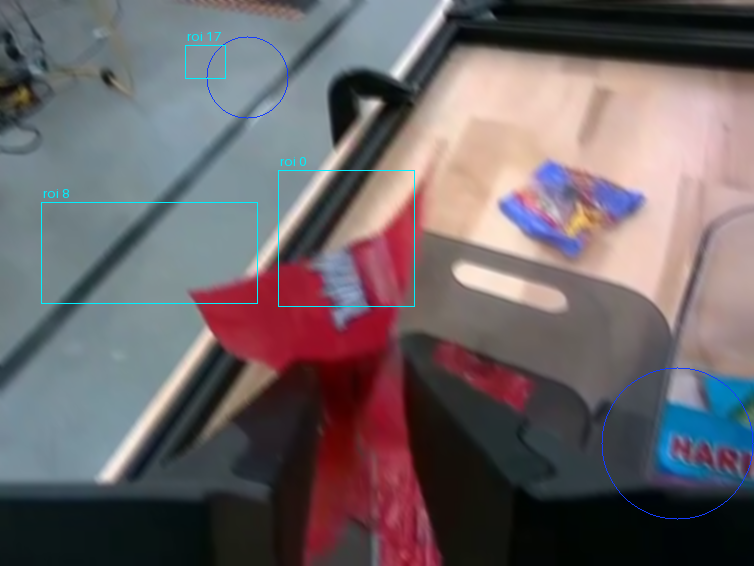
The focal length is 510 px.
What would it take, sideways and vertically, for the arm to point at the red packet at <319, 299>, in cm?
0.9 cm to the left and 2.0 cm up
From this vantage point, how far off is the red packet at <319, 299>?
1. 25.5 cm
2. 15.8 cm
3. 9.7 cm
3
